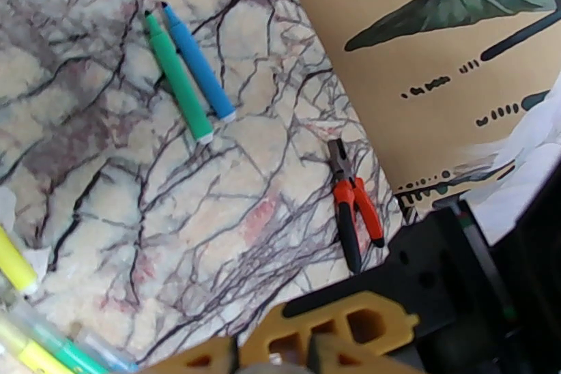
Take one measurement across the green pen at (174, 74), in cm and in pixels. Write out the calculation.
Actual span ≈ 12.3 cm
Endpoints: (146, 11), (206, 143)
Span in the image = √((206 − 146)² + (143 − 11)²) = 145 px
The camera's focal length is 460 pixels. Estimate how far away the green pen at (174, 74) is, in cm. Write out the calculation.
Depth = focal length × actual span ÷ span in the image = 460 × 12.3 ÷ 145 = 39.0 cm
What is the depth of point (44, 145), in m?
0.262
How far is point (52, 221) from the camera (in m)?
0.249
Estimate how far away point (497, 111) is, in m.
0.634
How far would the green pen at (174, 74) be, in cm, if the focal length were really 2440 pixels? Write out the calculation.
Depth = focal length × actual span ÷ span in the image = 2440 × 12.3 ÷ 145 = 207.0 cm
